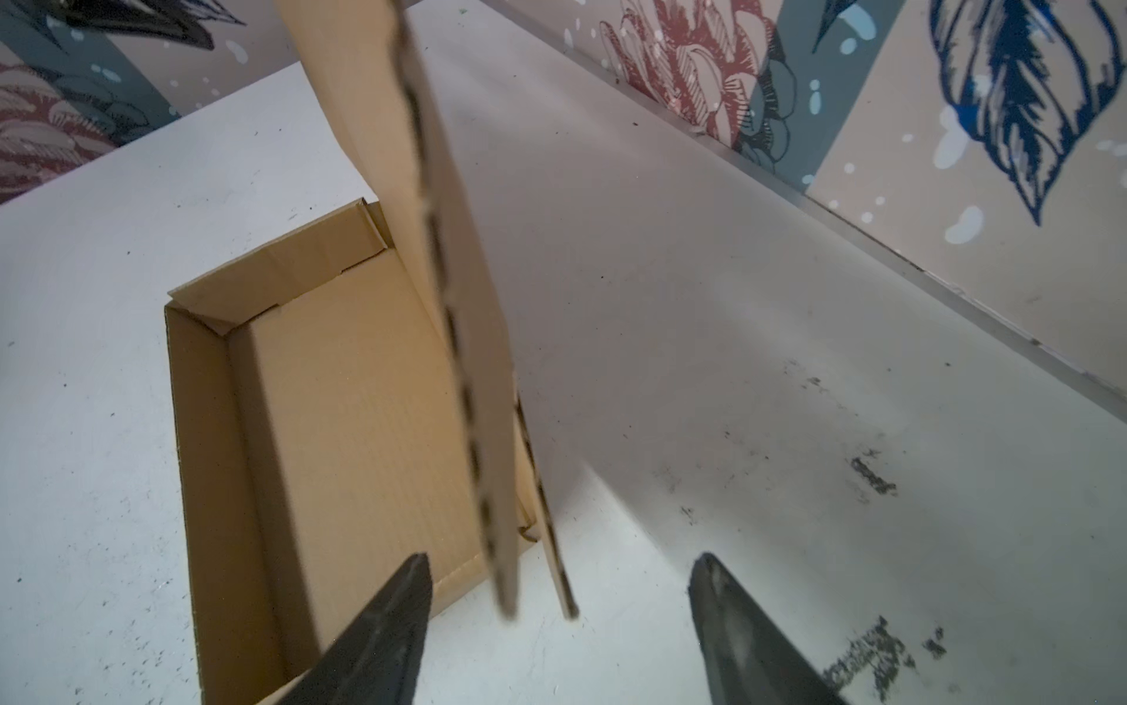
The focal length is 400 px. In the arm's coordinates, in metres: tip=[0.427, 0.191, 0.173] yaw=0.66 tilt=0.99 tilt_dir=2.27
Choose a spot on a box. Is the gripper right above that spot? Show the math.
Box: at (354, 446)
Spot straight below the gripper: (577, 585)
Offset right in the picture ≈ -0.161 m
Offset up in the picture ≈ 0.082 m
Picture right, in the arm's axes = (cos(yaw), sin(yaw)) = (cos(0.66), sin(0.66)) = (0.790, 0.613)
Picture up, in the arm's axes = (-sin(yaw), cos(yaw)) = (-0.613, 0.790)
Move = offset right × picture right + offset up × picture up = -0.161 × (0.790, 0.613) + 0.082 × (-0.613, 0.790) = (-0.177, -0.034) m
Target = tip + move = (0.427, 0.191) + (-0.177, -0.034) = (0.250, 0.157) m
Distance to move = √((-0.177)² + (-0.034)²) = 0.180 m
Lined up (within 0.02 m)? 0.180 ≥ 0.02, so no
